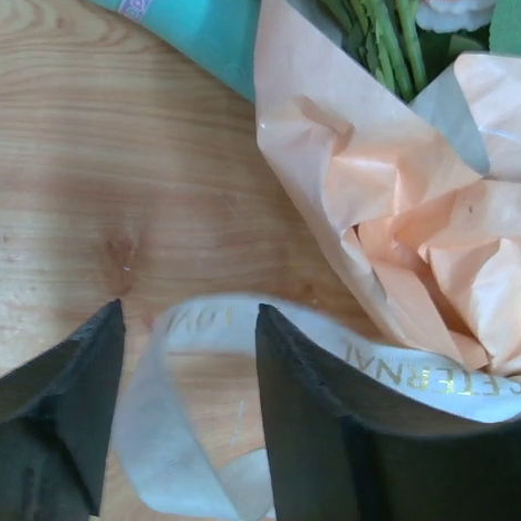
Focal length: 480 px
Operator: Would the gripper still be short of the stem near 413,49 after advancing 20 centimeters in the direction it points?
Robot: No.
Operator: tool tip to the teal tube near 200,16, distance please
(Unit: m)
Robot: It measures 0.110 meters.
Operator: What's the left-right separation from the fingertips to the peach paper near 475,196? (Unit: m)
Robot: 0.094 meters right, roughly.
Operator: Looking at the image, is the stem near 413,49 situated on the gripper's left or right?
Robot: Right, as far as I can tell.
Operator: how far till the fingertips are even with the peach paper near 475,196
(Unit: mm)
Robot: 34 millimeters in the pointing direction.
